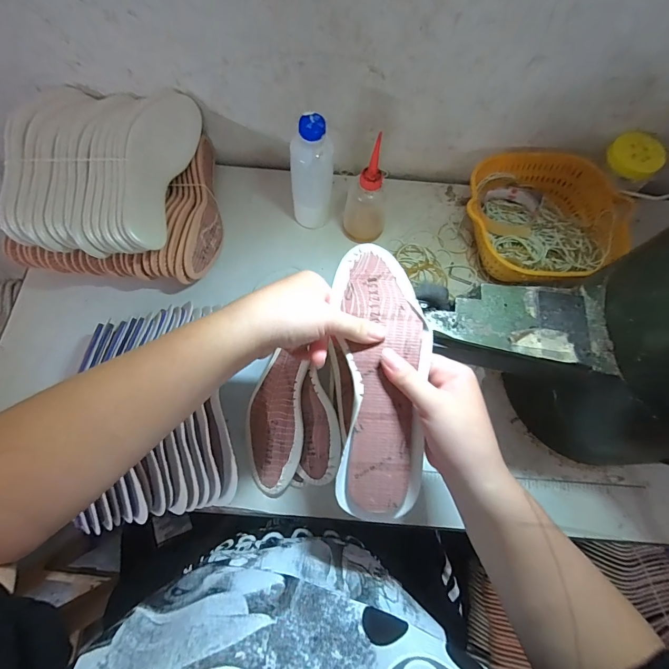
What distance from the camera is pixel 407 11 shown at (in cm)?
40.2

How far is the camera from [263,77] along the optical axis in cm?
48.3

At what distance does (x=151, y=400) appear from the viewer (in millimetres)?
239

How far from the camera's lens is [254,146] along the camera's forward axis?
0.580 meters

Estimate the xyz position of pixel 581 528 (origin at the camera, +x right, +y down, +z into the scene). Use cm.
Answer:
(29.7, 23.4, 44.5)

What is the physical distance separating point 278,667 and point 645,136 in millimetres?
711

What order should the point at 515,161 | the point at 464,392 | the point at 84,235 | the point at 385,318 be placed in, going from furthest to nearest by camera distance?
the point at 515,161 → the point at 84,235 → the point at 385,318 → the point at 464,392

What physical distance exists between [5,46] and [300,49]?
366 millimetres

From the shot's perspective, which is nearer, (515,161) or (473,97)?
(473,97)

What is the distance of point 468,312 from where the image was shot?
0.346 meters

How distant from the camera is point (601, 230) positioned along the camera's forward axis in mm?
533

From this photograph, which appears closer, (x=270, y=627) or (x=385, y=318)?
(x=270, y=627)

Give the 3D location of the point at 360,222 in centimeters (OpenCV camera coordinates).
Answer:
(3.8, -16.6, 54.5)

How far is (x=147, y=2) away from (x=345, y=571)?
62.9cm

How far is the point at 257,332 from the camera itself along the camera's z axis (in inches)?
10.34

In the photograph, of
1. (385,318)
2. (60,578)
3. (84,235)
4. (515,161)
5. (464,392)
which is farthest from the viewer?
(60,578)

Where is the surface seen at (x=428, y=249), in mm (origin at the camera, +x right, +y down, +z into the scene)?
(145, -131, 569)

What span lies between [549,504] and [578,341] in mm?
243

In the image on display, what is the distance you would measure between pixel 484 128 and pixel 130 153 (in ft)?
1.570

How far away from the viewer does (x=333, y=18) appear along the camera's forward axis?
1.348ft

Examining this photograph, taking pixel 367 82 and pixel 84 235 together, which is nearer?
pixel 84 235

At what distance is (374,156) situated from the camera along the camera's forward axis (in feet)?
1.481

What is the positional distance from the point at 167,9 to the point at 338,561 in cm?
61.4
